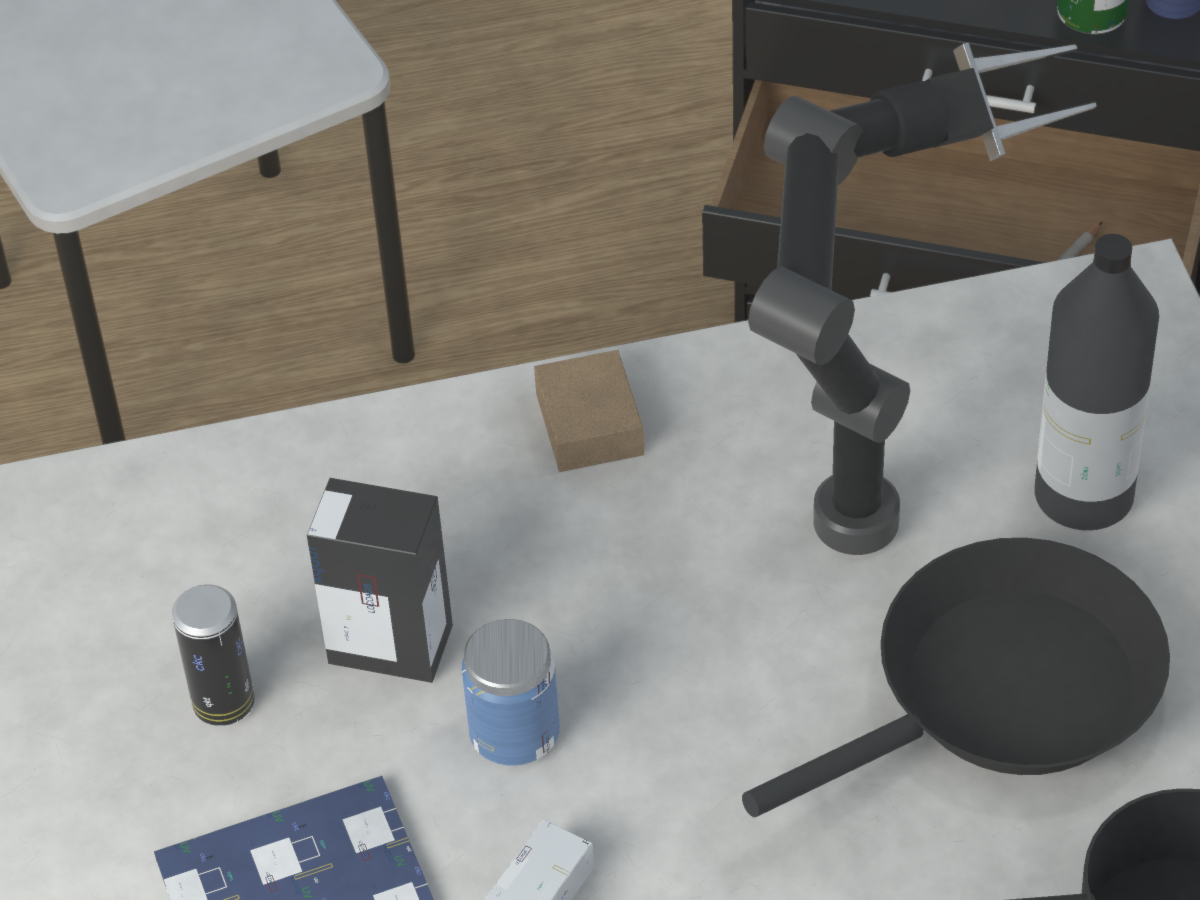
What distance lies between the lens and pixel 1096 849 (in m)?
2.53

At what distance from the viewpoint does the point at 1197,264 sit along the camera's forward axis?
3619 millimetres

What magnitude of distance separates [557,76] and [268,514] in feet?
5.09

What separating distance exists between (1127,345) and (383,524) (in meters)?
0.63

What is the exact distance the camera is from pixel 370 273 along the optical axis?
4083 millimetres

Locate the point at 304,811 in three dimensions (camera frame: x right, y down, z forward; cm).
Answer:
(-24.3, 29.7, 265.6)

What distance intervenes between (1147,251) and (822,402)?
49.6 cm

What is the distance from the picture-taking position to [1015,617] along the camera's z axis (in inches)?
108.96

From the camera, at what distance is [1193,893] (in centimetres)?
258.2

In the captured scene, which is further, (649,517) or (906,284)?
(906,284)

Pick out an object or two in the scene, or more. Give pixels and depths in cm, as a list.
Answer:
- can [213, 654]: 264.9 cm
- pan [1007, 664]: 273.5 cm

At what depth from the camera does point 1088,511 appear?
2812 millimetres

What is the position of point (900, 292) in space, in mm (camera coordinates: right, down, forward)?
(281, -147, 3025)

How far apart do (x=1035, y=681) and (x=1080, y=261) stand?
0.50 meters

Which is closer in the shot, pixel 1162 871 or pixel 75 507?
pixel 1162 871

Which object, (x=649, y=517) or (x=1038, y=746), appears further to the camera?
(x=649, y=517)

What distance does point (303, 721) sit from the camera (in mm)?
2729

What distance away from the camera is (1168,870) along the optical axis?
2597 millimetres
